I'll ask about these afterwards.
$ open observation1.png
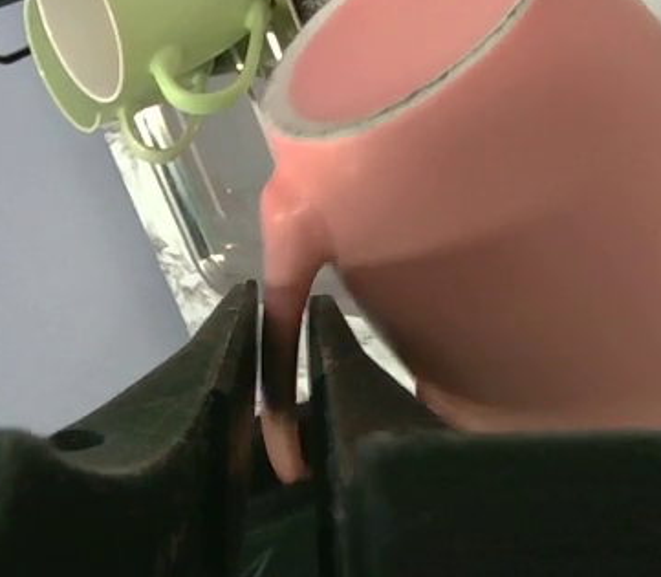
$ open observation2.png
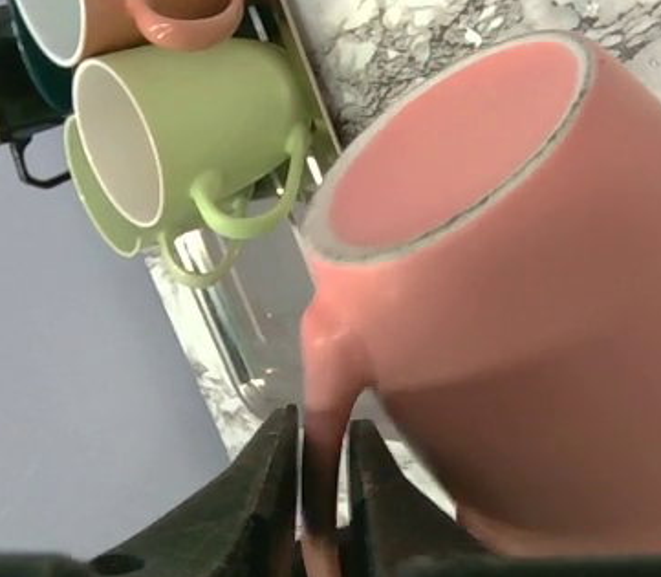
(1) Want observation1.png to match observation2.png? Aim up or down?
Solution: Up.
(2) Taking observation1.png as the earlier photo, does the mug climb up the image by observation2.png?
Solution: No.
